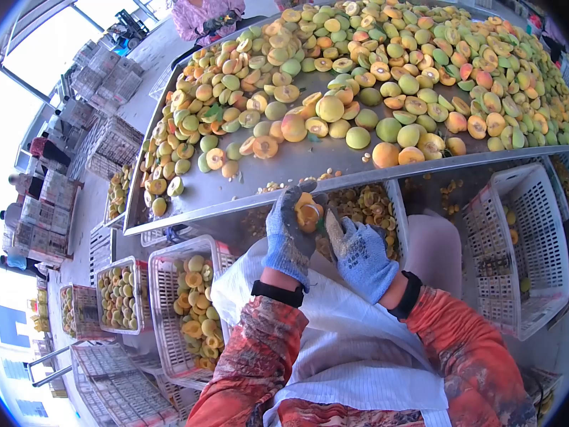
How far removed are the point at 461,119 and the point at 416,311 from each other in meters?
0.481

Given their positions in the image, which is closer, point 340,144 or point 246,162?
point 340,144

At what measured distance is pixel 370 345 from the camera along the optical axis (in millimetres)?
294

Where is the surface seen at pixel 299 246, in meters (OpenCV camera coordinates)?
(0.020, 0.044, 0.291)

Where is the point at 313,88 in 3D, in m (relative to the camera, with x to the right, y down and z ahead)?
(0.091, -0.396, 0.608)

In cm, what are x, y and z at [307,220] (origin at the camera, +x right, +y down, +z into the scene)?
(3.5, 1.1, 33.1)

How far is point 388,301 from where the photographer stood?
0.842ft

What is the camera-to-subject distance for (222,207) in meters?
0.511

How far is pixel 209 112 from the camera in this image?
633 millimetres

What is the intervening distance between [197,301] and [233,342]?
0.548 m

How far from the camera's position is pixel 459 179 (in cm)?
72.8

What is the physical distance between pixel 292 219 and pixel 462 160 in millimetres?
425

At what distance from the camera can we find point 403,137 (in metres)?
0.406

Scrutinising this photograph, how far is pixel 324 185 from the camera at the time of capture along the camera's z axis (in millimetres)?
428

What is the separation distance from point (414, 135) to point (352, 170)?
16.8cm

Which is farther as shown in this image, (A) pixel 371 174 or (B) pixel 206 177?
(B) pixel 206 177

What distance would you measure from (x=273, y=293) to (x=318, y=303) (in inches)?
7.44

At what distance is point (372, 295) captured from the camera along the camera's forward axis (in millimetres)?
262

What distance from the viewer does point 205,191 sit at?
617 millimetres

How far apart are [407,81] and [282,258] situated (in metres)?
0.558

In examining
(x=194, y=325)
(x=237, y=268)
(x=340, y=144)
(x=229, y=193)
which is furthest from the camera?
(x=194, y=325)

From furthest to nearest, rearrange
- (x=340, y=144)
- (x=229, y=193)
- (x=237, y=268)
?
(x=229, y=193) → (x=340, y=144) → (x=237, y=268)
